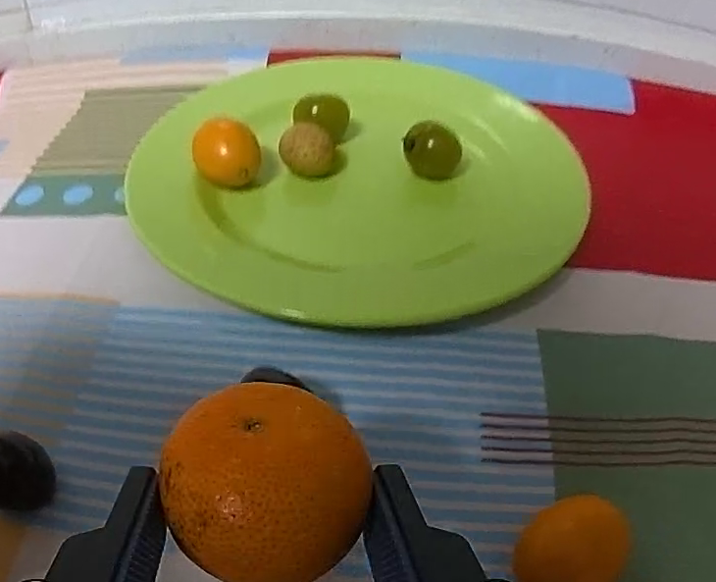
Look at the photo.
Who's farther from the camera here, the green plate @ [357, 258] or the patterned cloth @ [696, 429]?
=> the green plate
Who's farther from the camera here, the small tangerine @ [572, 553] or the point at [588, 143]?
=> the point at [588, 143]
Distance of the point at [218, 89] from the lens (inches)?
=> 12.7 inches
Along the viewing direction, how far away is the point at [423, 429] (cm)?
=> 19.4 centimeters
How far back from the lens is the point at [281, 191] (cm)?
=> 27.8 centimeters
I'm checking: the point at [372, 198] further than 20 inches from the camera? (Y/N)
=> N
